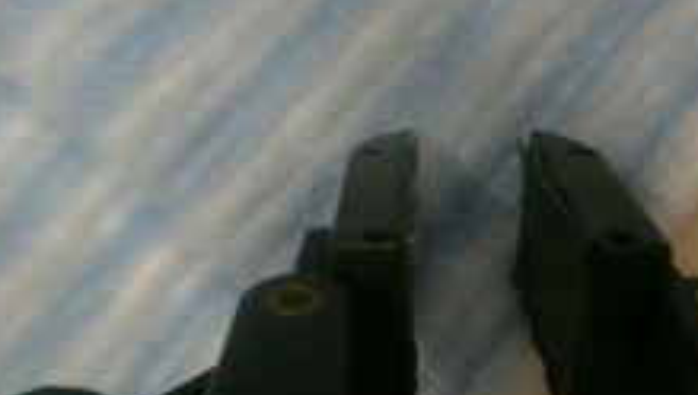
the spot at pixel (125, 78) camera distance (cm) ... 10.6
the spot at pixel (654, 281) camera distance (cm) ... 7.1
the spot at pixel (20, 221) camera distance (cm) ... 10.7
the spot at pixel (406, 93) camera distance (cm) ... 10.1
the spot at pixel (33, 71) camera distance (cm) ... 11.1
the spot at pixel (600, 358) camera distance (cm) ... 7.4
